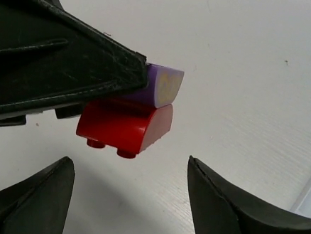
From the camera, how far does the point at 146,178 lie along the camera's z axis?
0.372m

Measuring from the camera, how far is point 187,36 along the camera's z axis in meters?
0.508

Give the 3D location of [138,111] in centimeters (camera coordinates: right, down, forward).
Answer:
(-0.8, -0.2, 12.5)

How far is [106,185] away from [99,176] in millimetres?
17

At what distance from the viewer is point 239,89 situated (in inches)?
16.95

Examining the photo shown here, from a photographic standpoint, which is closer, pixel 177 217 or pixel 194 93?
pixel 177 217

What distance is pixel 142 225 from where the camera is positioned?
1.113ft

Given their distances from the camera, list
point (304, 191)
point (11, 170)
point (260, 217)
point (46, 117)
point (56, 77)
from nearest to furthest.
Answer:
point (260, 217) → point (56, 77) → point (304, 191) → point (11, 170) → point (46, 117)

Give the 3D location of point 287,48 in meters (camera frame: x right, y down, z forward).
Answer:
(0.211, -0.110, 0.462)

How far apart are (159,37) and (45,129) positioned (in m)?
0.258

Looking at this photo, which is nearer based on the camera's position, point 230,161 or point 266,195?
point 266,195

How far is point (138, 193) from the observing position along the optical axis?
362 millimetres

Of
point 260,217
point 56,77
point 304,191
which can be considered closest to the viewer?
point 260,217

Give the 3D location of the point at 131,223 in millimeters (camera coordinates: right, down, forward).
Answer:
(-30, 134, 342)

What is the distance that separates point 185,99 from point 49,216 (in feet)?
1.128

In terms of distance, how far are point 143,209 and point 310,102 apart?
277 mm

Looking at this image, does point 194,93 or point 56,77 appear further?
point 194,93

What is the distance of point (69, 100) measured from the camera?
0.357 ft

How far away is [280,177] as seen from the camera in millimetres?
351

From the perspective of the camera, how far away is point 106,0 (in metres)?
0.600

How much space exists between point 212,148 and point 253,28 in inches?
9.52

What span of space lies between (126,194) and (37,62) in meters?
0.283

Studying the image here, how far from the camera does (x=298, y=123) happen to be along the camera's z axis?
15.25 inches
